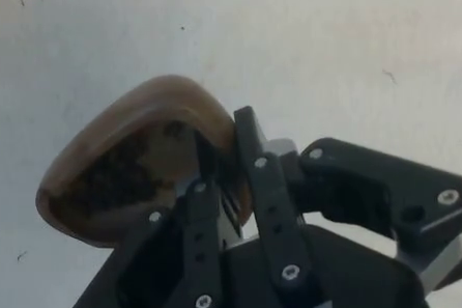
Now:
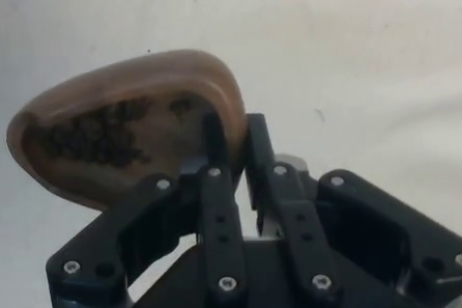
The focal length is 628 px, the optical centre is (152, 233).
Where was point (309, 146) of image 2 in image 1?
[382, 113]
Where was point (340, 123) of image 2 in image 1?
[415, 85]
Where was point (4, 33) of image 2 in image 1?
[36, 29]
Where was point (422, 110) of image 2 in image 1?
out of view
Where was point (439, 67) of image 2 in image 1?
out of view
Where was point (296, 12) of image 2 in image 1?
out of view
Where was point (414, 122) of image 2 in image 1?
out of view
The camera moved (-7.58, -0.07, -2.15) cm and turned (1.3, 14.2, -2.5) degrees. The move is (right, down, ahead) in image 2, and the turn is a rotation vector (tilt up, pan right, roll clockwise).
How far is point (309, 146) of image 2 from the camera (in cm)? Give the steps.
Same point in image 1: (382, 113)
Lens distortion: small
Corrected for the turn = (382, 113) rotated by (-1.3, -14.2, 2.5) degrees = (221, 140)
Parallax in x = 221 − 309 = -88 px
Pixels from centre = 221 − 152 = 69 px
Depth = (focal length × move right − pixels from centre × move ahead) ÷ parallax = (628 × (-7.58) − 69 × (-2.15)) ÷ (-88) = (-4760.24 − (-148.35)) ÷ (-88) = -4611.89 ÷ (-88) = 52.4 cm
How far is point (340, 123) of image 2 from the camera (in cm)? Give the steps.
Same point in image 1: (415, 85)
Lens distortion: small
Corrected for the turn = (415, 85) rotated by (-1.3, -14.2, 2.5) degrees = (251, 117)
Parallax in x = 251 − 340 = -89 px
Pixels from centre = 251 − 152 = 99 px
Depth = (focal length × move right − pixels from centre × move ahead) ÷ parallax = (628 × (-7.58) − 99 × (-2.15)) ÷ (-89) = (-4760.24 − (-212.85)) ÷ (-89) = -4547.39 ÷ (-89) = 51.1 cm
